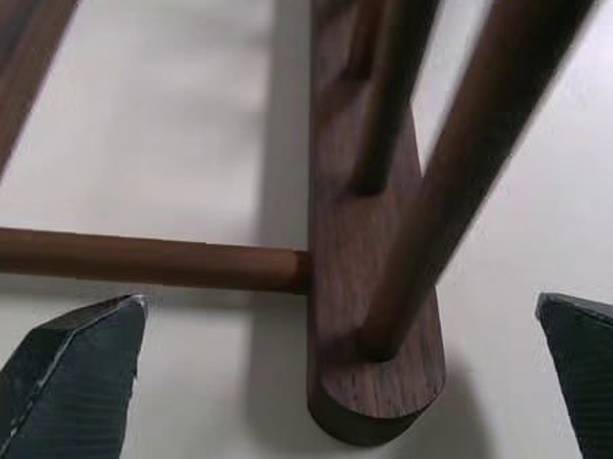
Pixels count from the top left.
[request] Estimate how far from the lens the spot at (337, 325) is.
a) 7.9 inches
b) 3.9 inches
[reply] b) 3.9 inches
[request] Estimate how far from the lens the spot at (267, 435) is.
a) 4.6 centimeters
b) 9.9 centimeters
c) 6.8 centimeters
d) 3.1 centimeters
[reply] b) 9.9 centimeters
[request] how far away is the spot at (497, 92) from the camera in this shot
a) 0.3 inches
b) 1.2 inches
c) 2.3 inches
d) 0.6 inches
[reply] c) 2.3 inches
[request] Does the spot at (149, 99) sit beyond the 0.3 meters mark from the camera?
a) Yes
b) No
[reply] b) No
